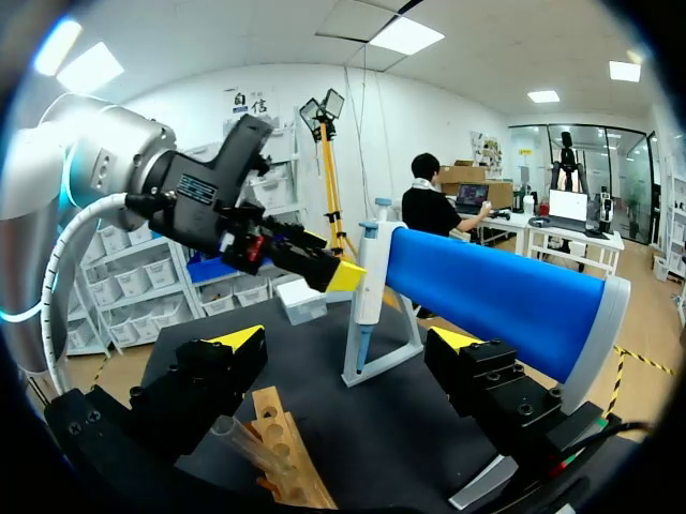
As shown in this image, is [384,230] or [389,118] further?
[389,118]

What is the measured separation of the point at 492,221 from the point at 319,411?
1640 mm

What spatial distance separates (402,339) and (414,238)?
0.30 metres

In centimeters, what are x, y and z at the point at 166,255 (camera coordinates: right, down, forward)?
(-178.9, 5.4, 171.4)

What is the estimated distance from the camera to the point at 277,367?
39.9 cm

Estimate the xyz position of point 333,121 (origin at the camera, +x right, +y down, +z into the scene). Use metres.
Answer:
(-0.154, -1.459, 2.275)

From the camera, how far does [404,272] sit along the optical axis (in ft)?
0.76

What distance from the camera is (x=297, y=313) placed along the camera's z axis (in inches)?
21.26

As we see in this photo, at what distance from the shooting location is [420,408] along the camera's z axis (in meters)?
0.27

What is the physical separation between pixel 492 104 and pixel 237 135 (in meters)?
5.29

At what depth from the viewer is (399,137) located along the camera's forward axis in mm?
2689

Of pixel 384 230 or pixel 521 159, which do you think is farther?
pixel 521 159

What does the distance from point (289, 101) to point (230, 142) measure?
8.143 feet

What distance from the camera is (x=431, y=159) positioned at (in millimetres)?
1422

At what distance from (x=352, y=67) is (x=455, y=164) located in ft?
7.08

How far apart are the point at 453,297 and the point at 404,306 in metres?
0.19

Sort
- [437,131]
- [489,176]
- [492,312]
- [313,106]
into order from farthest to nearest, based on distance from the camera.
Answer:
[489,176], [437,131], [313,106], [492,312]

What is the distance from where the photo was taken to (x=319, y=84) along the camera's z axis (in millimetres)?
2088

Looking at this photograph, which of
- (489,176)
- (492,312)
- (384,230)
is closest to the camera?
(492,312)

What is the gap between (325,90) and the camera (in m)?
2.13

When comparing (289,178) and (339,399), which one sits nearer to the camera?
(339,399)

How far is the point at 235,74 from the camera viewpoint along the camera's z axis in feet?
5.41

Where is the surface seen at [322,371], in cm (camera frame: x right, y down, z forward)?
(-4.8, 23.0, 38.4)
